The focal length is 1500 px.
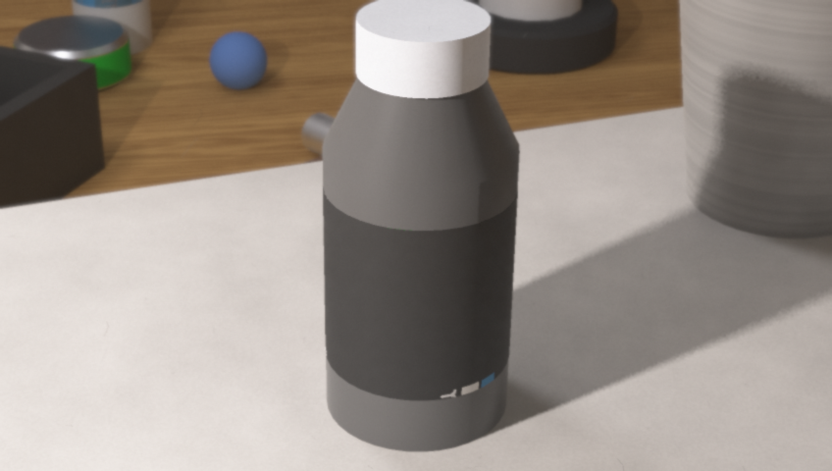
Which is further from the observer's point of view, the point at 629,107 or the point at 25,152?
the point at 629,107

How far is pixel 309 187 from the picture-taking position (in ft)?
1.595

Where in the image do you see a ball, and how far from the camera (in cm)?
[238, 60], 109.4 cm

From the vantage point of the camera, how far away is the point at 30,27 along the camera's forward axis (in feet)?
3.711

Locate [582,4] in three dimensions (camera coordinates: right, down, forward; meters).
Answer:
(0.133, -0.184, 1.195)

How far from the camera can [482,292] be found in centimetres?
34.7

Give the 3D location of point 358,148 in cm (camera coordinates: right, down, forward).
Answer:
(-1.3, -1.9, 33.3)

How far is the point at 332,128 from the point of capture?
345mm

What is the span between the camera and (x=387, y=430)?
0.361 meters

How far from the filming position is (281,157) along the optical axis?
1020 mm

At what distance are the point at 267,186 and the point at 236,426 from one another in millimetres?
132

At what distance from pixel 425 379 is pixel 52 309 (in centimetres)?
12.3

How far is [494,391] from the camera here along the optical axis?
36.6cm

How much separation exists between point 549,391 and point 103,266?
140mm

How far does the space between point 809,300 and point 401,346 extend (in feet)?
0.462

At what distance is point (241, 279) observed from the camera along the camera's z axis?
0.434 meters

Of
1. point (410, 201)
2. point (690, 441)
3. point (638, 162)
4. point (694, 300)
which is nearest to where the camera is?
point (410, 201)
